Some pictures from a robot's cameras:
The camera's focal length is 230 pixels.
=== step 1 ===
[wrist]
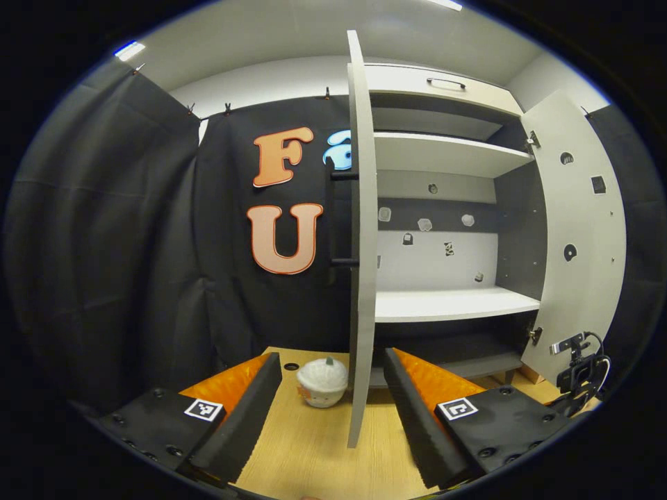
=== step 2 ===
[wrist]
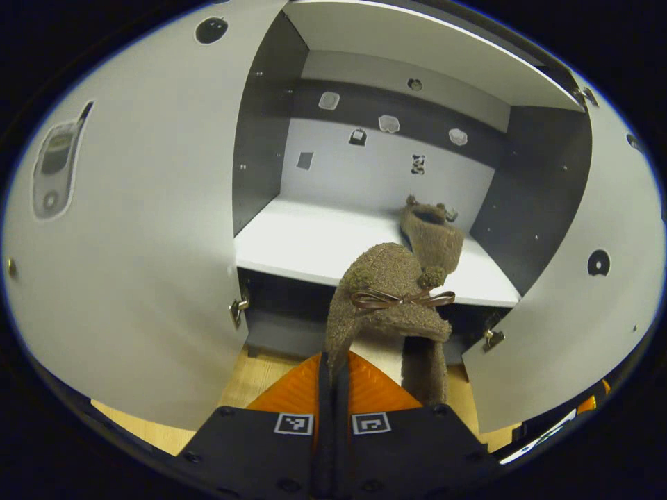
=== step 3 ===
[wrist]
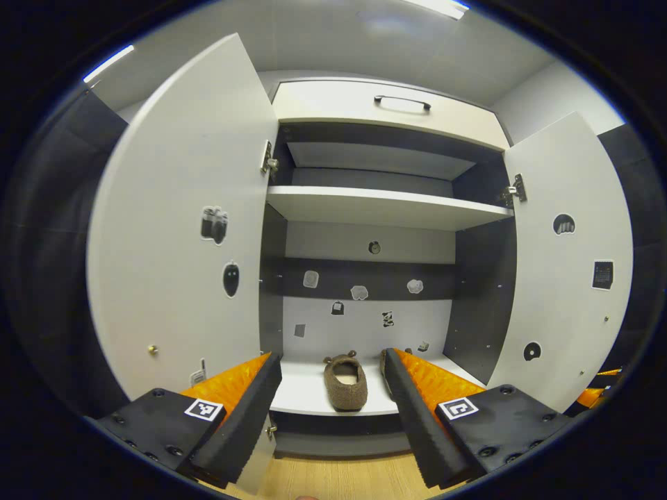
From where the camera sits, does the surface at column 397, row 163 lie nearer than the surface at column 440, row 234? yes
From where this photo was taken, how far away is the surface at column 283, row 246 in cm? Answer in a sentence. The camera is 61.6 cm from the surface at column 283, row 246.
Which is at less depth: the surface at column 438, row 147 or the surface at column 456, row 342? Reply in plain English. The surface at column 438, row 147, by the look of it.
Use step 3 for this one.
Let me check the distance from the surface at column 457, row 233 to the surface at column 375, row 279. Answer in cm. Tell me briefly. ~31.4 cm
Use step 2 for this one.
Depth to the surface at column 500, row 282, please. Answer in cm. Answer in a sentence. Its depth is about 39.5 cm.
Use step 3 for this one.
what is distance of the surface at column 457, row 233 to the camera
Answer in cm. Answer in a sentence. I'd estimate 62.6 cm.
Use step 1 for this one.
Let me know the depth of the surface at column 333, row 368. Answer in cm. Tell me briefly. 83.1 cm.
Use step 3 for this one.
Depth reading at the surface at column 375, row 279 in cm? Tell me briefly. About 64.2 cm from the camera.
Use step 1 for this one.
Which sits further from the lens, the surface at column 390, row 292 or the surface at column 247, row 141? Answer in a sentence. The surface at column 247, row 141 is the more distant one.
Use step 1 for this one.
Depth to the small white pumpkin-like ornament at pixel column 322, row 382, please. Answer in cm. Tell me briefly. About 78.4 cm.
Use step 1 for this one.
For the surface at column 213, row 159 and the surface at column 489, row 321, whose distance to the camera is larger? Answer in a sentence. The surface at column 213, row 159 is the more distant one.
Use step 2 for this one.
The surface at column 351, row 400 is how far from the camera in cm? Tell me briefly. Close to 7.6 cm.
